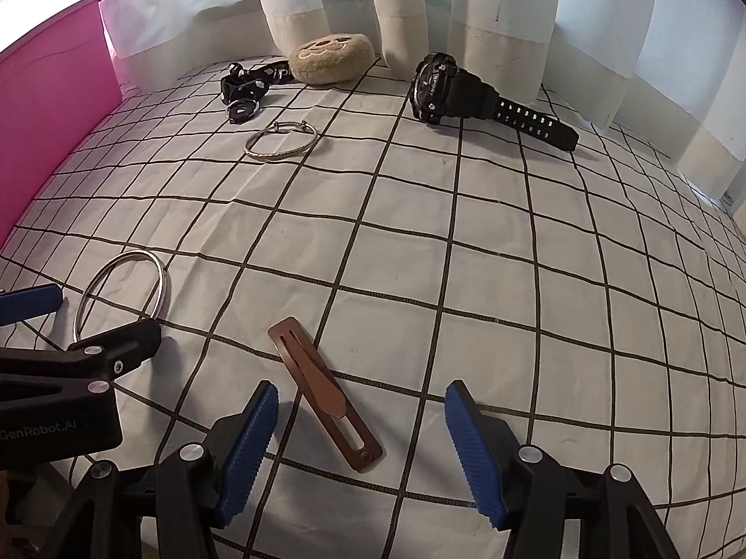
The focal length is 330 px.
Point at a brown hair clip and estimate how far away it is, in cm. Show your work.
Pixel: (316, 383)
Edge pixels: (309, 403), (338, 384)
Span in the image = sqrt((338 - 309)^2 + (403 - 384)^2) = 35 px
Physical span: about 1.4 cm
Depth = focal length * physical span / span in the image = 330 * 1.4 / 35 = 13.2 cm
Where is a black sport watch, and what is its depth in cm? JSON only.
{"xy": [444, 89], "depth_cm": 17.2}
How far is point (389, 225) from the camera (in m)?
0.17
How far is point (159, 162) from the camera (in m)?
0.21
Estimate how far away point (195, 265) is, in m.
0.15
